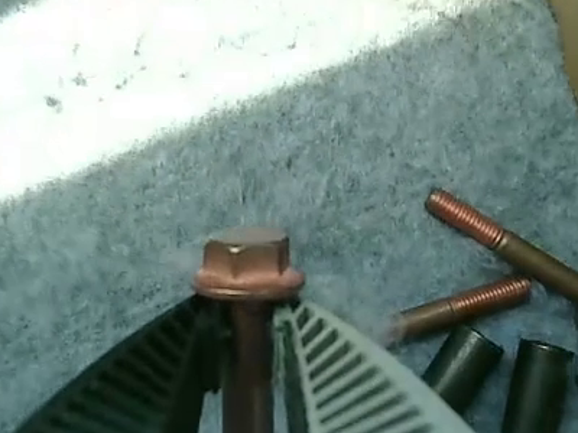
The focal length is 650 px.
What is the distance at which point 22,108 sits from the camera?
242 mm

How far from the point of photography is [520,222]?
236 mm

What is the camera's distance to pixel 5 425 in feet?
0.78

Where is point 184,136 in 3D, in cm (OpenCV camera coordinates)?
(-3.9, -3.0, 24.0)

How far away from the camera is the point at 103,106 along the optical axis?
241mm

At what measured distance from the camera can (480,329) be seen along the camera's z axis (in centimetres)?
23.5

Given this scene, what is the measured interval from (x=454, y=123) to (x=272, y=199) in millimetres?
72

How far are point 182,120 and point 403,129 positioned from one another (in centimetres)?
8.2

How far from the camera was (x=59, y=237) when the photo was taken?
240mm

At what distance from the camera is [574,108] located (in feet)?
0.78

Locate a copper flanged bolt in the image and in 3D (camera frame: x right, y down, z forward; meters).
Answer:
(247, 267), at (-0.008, 0.009, 0.119)

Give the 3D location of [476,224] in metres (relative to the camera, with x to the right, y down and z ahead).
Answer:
(0.065, 0.003, 0.229)

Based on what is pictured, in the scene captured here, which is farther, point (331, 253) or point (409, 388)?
point (331, 253)

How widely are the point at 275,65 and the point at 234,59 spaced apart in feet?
0.05

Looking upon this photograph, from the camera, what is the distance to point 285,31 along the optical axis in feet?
0.79

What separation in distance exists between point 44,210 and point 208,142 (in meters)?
0.07

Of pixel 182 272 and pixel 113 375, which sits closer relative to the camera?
pixel 113 375
